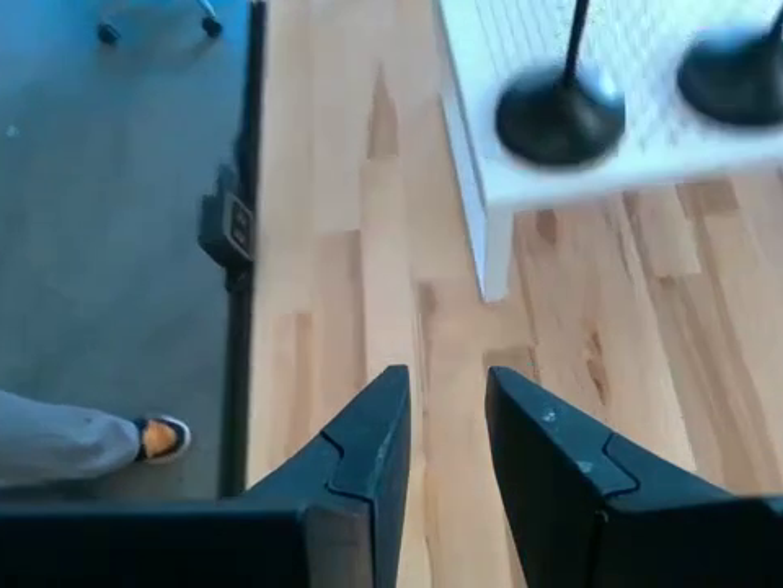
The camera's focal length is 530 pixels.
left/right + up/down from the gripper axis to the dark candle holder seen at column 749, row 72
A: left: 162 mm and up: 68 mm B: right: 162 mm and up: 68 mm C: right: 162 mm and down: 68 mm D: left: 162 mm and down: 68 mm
B
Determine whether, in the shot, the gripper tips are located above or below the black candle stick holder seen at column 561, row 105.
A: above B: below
B
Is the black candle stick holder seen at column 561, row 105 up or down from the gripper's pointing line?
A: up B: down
A
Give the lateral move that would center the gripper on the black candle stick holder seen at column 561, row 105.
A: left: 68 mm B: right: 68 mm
B
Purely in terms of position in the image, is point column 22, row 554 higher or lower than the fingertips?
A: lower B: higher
A
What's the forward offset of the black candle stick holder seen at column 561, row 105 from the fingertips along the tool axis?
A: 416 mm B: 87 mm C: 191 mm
C
